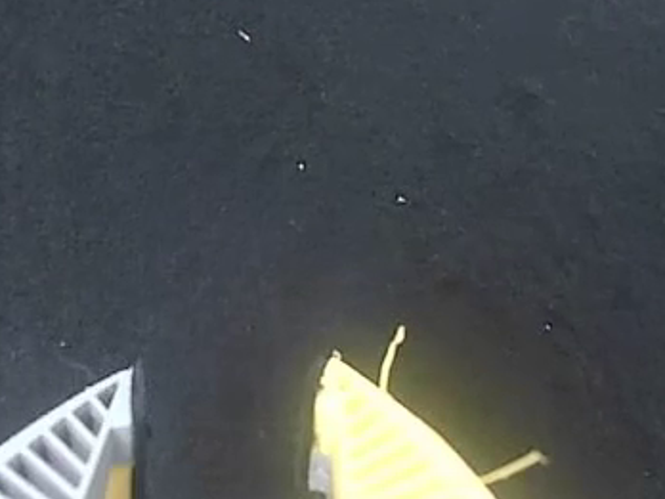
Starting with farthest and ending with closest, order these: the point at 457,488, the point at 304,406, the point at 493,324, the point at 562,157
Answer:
the point at 562,157 → the point at 493,324 → the point at 304,406 → the point at 457,488

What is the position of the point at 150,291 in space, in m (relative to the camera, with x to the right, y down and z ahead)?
(-0.042, 0.010, 0.195)

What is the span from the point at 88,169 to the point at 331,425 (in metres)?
0.118

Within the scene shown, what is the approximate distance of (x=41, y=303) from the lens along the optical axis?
0.188 meters

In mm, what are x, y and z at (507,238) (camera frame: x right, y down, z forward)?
(43, -3, 225)

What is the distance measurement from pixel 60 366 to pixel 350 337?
0.066 metres

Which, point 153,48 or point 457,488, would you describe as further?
point 153,48

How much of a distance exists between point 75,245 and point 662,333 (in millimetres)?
142

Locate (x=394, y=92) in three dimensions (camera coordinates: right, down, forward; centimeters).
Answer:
(1.6, -4.2, 23.9)

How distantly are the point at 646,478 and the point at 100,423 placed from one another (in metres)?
0.138

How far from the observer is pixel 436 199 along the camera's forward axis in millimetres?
226

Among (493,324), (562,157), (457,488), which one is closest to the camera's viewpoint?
(457,488)

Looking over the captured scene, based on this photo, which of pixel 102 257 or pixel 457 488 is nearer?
pixel 457 488

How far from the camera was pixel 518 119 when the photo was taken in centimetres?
24.4

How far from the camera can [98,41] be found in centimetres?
22.5

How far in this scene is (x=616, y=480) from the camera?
0.201 m

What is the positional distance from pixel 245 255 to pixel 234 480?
0.054 meters

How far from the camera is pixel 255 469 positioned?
183 mm

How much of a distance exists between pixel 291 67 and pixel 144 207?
2.34 inches

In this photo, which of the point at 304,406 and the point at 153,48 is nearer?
the point at 304,406

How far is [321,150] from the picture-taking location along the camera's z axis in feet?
0.738

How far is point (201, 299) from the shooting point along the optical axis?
19.8 cm

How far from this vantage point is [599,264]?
228 mm
